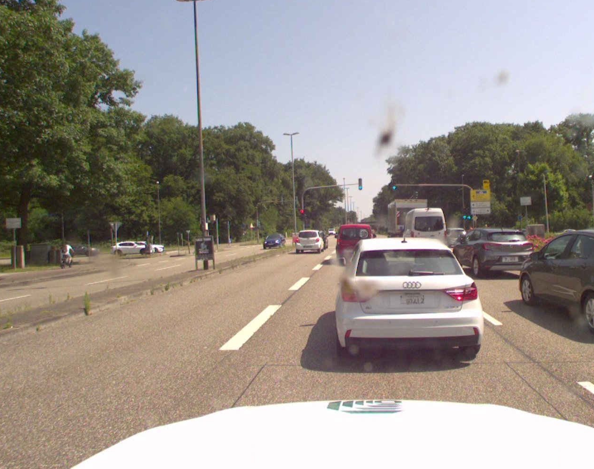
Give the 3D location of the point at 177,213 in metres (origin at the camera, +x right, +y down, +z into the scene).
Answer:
(-19.10, -3.47, 79.80)

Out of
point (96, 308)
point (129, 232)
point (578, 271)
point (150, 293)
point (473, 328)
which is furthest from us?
point (129, 232)

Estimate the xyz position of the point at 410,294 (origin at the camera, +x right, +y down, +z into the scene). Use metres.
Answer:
(1.27, 0.64, 4.89)

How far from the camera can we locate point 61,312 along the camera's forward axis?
8.67m

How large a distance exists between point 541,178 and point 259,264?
3484 centimetres

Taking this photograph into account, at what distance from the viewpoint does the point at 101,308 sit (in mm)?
9538

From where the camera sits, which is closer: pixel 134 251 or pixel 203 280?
pixel 203 280

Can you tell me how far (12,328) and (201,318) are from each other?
8.76 ft

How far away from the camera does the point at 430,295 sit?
481cm

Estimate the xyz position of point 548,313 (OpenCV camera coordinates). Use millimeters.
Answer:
(4462, 1382, 7583)

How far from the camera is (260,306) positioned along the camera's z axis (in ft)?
30.9

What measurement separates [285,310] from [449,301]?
14.5 ft

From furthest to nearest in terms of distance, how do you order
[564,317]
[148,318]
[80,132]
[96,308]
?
[80,132] > [96,308] > [148,318] > [564,317]

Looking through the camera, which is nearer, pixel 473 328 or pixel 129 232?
pixel 473 328

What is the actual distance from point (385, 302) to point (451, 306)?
0.71 m

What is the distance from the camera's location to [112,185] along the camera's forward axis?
3543 cm

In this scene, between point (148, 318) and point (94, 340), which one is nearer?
point (94, 340)

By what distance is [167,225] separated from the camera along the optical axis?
252 ft

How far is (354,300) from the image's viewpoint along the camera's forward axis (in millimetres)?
5022

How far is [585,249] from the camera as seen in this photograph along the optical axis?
6.83 metres

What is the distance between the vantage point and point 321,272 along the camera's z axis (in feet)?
54.0

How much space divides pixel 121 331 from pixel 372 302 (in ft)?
14.5

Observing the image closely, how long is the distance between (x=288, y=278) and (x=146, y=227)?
2658 inches
